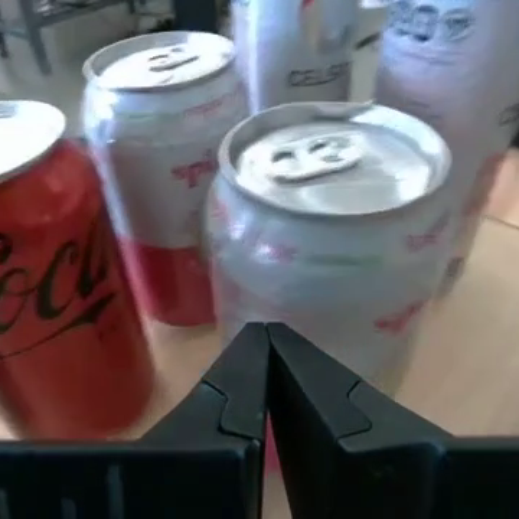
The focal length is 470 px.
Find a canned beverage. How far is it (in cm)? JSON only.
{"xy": [166, 103], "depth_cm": 15.4}
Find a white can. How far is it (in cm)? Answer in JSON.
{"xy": [329, 216], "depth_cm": 10.5}
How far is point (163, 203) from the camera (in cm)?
17.1
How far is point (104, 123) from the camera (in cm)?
16.1
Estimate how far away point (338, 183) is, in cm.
11.2
